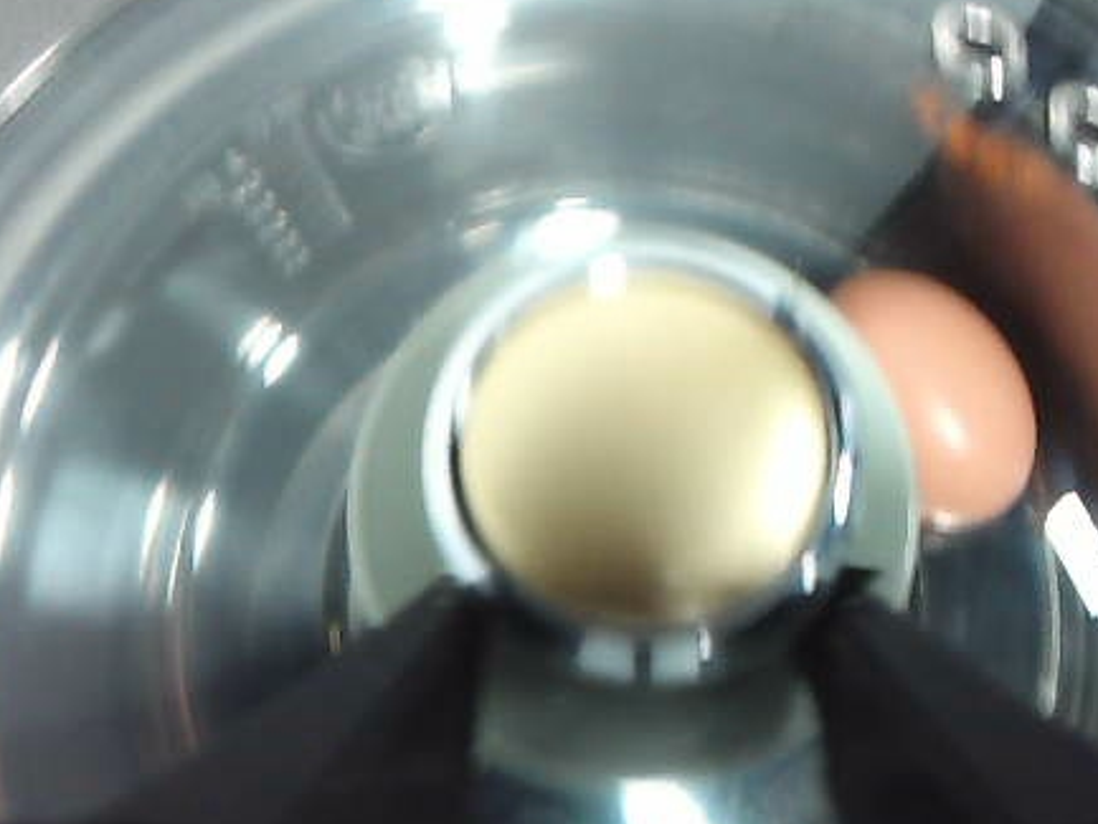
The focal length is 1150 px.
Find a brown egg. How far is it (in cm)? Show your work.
Pixel: (939, 401)
Opposite edges: (901, 269), (1000, 514)
Span in pixels = √((1000 − 901)² + (514 − 269)²) = 264 px
True span ≈ 5.4 cm
Depth = focal length × true span / span in pixels = 1150 × 5.4 / 264 = 23.5 cm
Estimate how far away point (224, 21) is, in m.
0.201
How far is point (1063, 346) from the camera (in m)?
0.221
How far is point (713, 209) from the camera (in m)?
0.236
